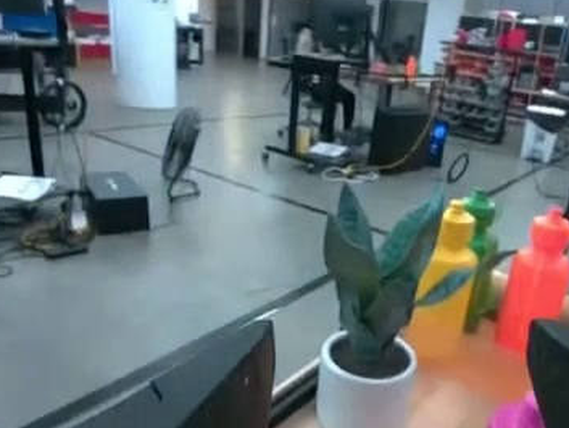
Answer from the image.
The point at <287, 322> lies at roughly 2.32 meters from the camera.
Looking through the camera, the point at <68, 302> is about 2.41 meters away.
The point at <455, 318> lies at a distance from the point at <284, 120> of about 5.64 meters.
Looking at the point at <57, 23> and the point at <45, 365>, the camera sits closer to the point at <45, 365>.
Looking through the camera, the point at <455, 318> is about 0.59 meters away.
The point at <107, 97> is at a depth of 6.19 meters.
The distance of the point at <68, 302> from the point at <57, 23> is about 1.92 meters.
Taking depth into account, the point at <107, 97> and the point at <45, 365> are 4.72 meters apart.
